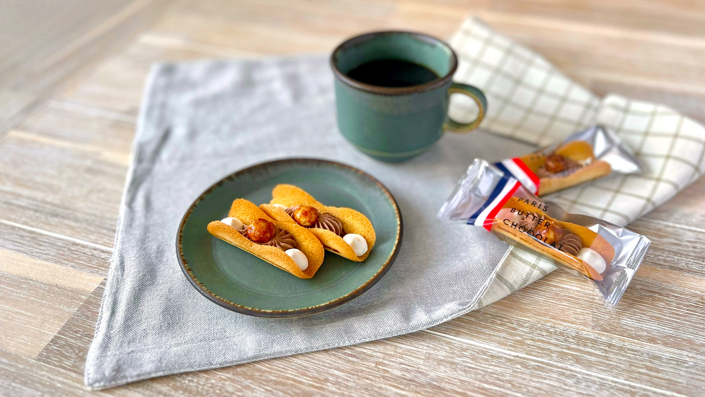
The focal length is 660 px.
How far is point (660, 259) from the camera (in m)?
0.44
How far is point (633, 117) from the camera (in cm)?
54.9
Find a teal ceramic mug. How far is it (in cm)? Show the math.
Pixel: (394, 99)
Endpoints: (335, 76), (483, 116)
Size in pixels = √((483 - 335)² + (116 - 76)²) = 153 px
Actual size ≈ 11.5 cm
Depth = focal length × actual size / size in pixels = 660 × 11.5 / 153 = 49.6 cm
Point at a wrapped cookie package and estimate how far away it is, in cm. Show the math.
Pixel: (548, 230)
Endpoints: (457, 187), (634, 270)
Size in pixels = √((634 - 457)² + (270 - 187)²) = 195 px
Actual size ≈ 12.6 cm
Depth = focal length × actual size / size in pixels = 660 × 12.6 / 195 = 42.6 cm
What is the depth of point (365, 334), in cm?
39.4
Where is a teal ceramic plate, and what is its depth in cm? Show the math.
Pixel: (273, 282)
Endpoints: (180, 263), (400, 218)
Size in pixels = √((400 - 180)² + (263 - 218)²) = 225 px
Actual size ≈ 14.3 cm
Depth = focal length × actual size / size in pixels = 660 × 14.3 / 225 = 41.9 cm
